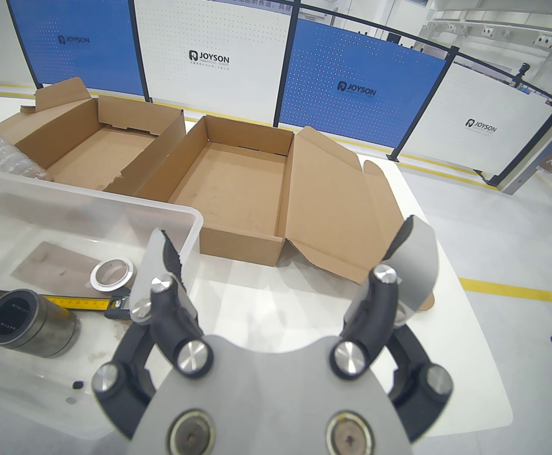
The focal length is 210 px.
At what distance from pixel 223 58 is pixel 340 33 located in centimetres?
111.9

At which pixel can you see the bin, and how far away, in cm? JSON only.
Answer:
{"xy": [190, 216], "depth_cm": 23.4}

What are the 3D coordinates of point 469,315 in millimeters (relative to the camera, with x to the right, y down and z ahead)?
(309, 154, 308)

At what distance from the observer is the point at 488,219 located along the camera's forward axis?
189.3 centimetres

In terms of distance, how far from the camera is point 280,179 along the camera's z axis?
0.457 m

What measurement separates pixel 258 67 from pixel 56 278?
7.755ft

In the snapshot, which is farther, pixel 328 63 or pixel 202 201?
pixel 328 63

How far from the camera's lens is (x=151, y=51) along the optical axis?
1.956 meters

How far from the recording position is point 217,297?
26.9 cm

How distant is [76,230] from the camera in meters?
0.282

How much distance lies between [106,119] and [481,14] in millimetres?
3885

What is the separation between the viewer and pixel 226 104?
2.287 meters

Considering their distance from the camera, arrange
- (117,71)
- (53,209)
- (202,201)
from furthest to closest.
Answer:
(117,71)
(202,201)
(53,209)

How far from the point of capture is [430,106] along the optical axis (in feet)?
6.683

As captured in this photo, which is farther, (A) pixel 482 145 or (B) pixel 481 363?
(A) pixel 482 145

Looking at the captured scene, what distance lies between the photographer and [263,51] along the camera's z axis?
1895 mm

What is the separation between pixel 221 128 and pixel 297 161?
218 mm

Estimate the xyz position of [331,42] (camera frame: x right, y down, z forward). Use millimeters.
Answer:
(502, -1598, 1789)
